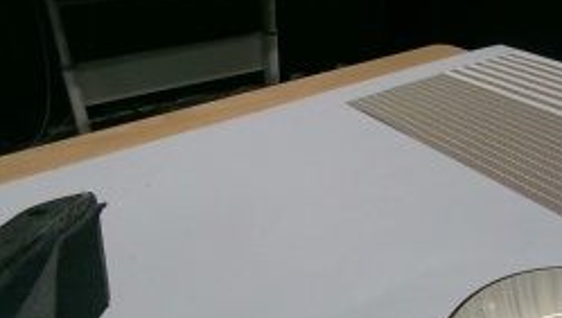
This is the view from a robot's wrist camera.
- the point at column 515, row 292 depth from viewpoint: 22.4 centimeters.
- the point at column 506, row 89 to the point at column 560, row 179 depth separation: 15.8 centimeters.
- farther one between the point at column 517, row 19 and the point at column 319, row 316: The point at column 517, row 19.
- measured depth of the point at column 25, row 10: 154.5 centimeters.
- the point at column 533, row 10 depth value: 100.1 centimeters.
